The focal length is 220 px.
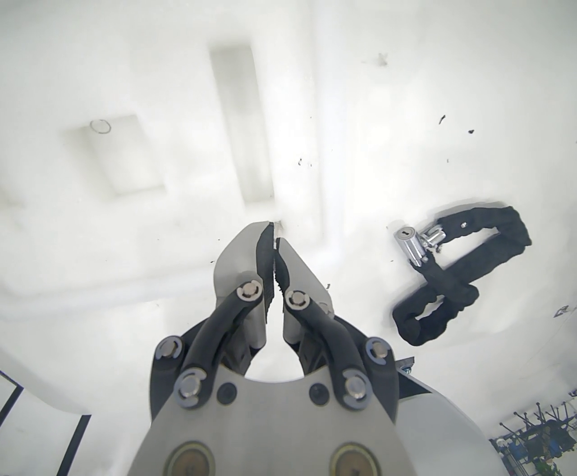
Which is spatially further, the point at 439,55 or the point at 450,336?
the point at 450,336

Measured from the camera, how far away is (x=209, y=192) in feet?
0.475

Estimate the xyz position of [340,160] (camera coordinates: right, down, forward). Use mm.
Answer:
(40, -51, 135)

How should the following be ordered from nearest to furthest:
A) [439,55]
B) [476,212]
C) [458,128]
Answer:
[439,55]
[458,128]
[476,212]

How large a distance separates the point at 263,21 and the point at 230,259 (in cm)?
12.0

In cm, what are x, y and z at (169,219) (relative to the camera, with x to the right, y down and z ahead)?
(-7.5, -1.6, 15.0)

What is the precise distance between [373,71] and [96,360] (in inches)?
17.12

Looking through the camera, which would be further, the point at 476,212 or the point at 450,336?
the point at 450,336

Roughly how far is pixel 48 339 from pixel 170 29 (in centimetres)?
35.4

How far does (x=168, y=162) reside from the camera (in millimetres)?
132

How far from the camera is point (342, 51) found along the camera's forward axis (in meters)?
0.107

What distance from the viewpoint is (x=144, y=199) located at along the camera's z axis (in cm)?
14.2

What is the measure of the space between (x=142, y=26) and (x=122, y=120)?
4.7 centimetres

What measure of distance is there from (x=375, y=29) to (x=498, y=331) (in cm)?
51.3

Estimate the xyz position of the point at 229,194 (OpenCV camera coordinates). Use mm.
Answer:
(-32, -33, 147)

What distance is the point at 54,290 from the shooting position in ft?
0.539

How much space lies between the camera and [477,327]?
0.343 meters

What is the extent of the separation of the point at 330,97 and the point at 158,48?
93 mm

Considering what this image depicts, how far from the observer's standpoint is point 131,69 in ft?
0.344

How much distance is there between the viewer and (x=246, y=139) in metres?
0.132

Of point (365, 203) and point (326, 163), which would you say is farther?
point (365, 203)

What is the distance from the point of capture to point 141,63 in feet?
0.342

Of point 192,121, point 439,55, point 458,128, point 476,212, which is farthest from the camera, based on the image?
point 476,212
